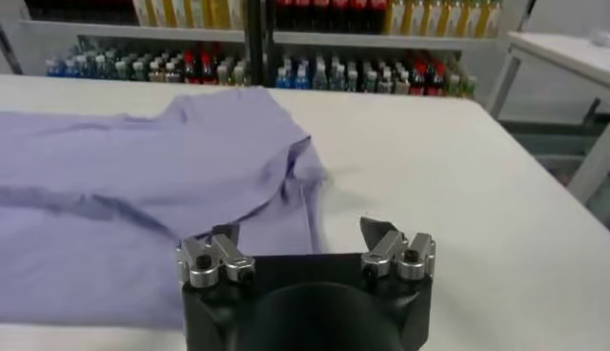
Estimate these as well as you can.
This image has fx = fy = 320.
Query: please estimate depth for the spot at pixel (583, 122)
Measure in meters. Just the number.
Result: 2.080
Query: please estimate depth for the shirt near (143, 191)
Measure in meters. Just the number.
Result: 0.320
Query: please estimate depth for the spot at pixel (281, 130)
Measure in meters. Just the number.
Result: 0.435
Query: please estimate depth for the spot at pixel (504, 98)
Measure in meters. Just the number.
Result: 1.176
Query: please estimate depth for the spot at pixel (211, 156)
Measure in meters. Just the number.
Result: 0.376
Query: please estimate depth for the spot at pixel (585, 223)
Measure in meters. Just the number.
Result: 0.310
